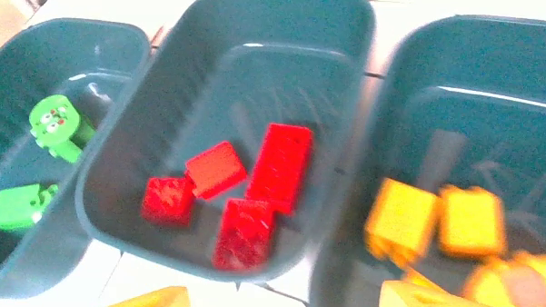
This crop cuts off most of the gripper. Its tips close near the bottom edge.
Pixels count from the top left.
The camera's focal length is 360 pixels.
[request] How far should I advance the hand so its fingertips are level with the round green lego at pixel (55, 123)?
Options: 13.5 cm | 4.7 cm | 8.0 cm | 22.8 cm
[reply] 22.8 cm
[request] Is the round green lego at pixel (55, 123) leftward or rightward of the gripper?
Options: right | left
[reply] left
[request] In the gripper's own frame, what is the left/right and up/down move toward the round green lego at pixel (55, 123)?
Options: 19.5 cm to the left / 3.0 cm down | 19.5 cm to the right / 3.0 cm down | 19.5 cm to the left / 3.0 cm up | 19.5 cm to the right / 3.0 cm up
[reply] 19.5 cm to the left / 3.0 cm down
